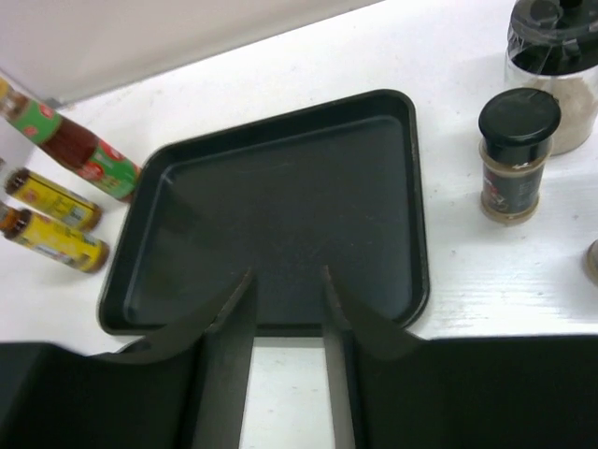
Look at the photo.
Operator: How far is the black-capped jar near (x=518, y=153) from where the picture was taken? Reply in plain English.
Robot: The image puts the black-capped jar near (x=518, y=153) at a depth of 0.210 meters.
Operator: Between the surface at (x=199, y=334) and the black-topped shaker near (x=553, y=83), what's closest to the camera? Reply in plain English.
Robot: Between the black-topped shaker near (x=553, y=83) and the surface at (x=199, y=334), the nearer to the camera turns out to be the surface at (x=199, y=334).
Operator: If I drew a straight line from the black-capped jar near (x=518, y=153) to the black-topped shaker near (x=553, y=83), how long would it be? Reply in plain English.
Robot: The estimated distance from the black-topped shaker near (x=553, y=83) to the black-capped jar near (x=518, y=153) is 0.064 meters.
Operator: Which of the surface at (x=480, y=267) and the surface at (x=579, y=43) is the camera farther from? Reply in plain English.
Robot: Checking the surface at (x=480, y=267) against the surface at (x=579, y=43), the farther from the camera turns out to be the surface at (x=480, y=267).
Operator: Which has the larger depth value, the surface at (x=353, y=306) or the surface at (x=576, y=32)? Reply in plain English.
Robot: Between the surface at (x=353, y=306) and the surface at (x=576, y=32), the object deeper in the scene is the surface at (x=576, y=32).
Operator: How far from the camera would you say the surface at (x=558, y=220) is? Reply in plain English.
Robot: The depth of the surface at (x=558, y=220) is 0.269 meters.
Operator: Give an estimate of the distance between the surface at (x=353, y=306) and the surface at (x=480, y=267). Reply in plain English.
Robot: From the surface at (x=353, y=306) to the surface at (x=480, y=267) it is 0.217 meters.
